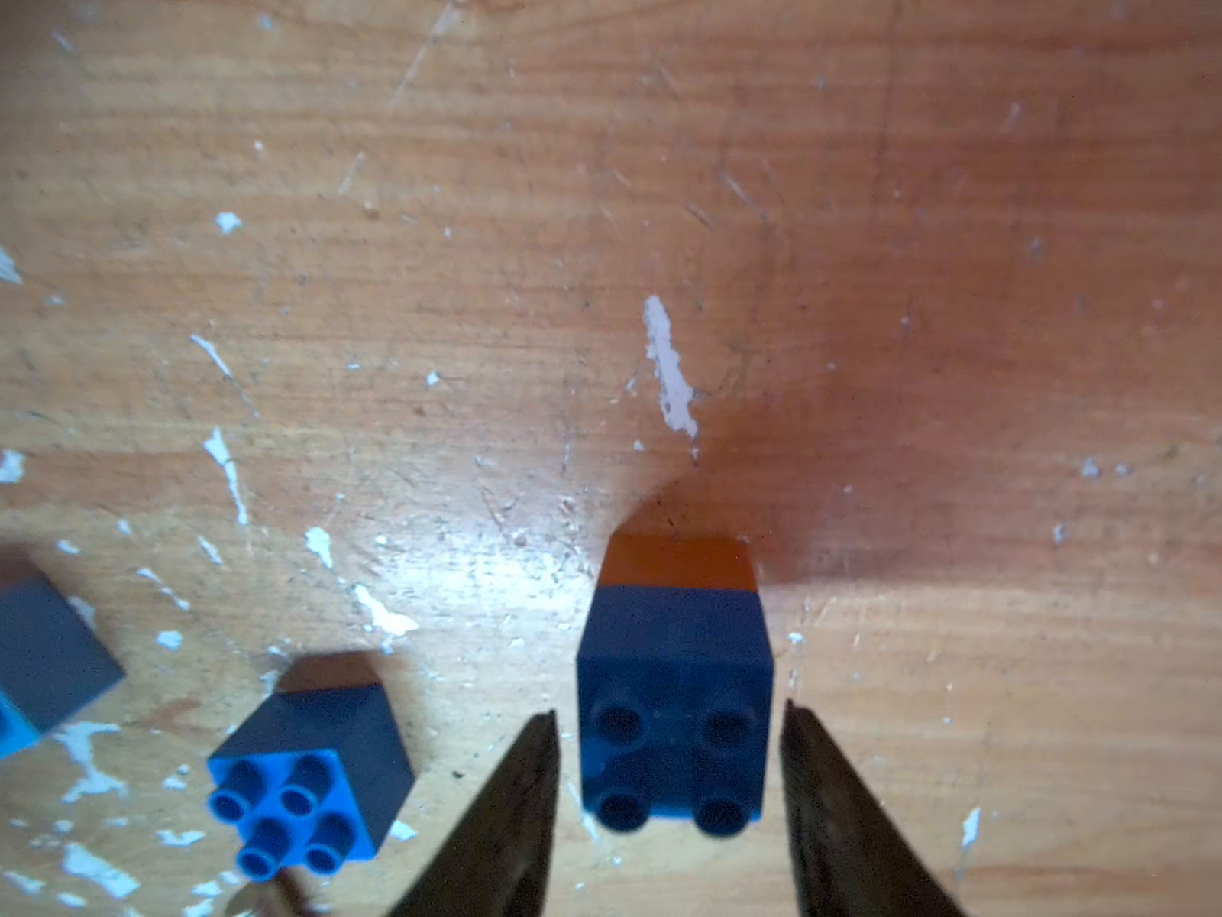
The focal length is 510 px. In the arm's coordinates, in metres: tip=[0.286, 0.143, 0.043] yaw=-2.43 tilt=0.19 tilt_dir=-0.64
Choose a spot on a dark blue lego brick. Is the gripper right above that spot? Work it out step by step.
Dark blue lego brick: at (675, 715)
Where the gripper would land: (674, 739)
Gap right in the picture ≈ 0.001 m
Gap up in the picture ≈ 0.014 m
Picture right, in the arm's axes = (cos(yaw), sin(yaw)) = (cos(-2.43), sin(-2.43)) = (-0.757, -0.653)
Picture up, in the arm's axes = (-sin(yaw), cos(yaw)) = (0.653, -0.757)
Move = gap right × picture right + gap up × picture up = 0.001 × (-0.757, -0.653) + 0.014 × (0.653, -0.757) = (0.008, -0.011) m
New position = tip + move = (0.286, 0.143) + (0.008, -0.011) = (0.294, 0.132) m
Length of the move = √(0.008² + (-0.011)²) = 0.014 m
Lined up (within 0.02 m)? 0.014 < 0.02, so yes
